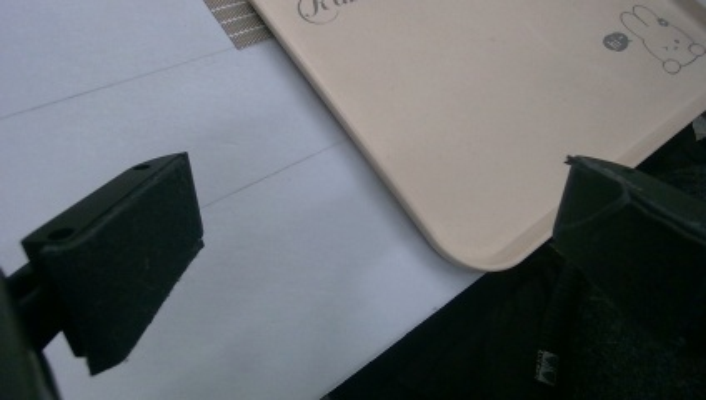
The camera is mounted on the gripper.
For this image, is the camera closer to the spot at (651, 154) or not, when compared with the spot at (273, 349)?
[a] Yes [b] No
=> b
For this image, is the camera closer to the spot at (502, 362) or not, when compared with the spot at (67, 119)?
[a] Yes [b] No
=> b
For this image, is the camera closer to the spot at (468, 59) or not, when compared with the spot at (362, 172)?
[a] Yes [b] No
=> b
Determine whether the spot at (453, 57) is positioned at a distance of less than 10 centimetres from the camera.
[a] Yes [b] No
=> b
